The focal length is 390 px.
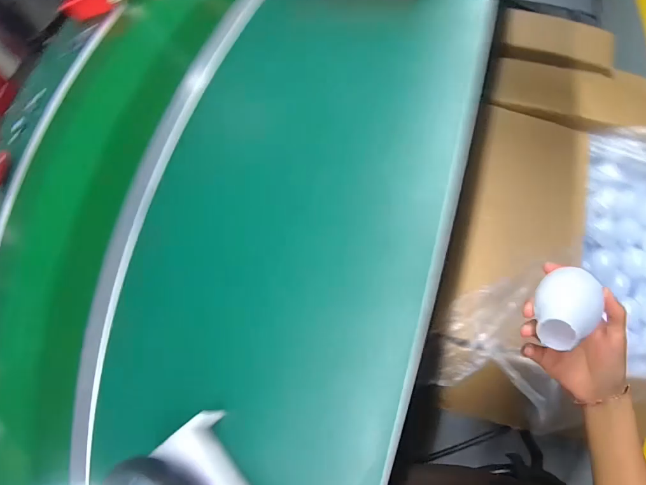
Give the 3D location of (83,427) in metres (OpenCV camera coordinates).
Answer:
(-0.311, 0.210, 0.379)

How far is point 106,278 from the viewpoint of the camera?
1.420 ft

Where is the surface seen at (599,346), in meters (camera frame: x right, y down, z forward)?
(0.235, 0.087, 0.267)

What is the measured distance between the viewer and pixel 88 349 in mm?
408

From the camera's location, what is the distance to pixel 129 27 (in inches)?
28.79

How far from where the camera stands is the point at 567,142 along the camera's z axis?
655mm

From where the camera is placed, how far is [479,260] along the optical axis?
61.1 cm

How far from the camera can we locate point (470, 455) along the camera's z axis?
0.75 meters

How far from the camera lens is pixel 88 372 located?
39.9 centimetres

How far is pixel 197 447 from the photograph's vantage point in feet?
0.98

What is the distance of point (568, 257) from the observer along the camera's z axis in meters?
0.58
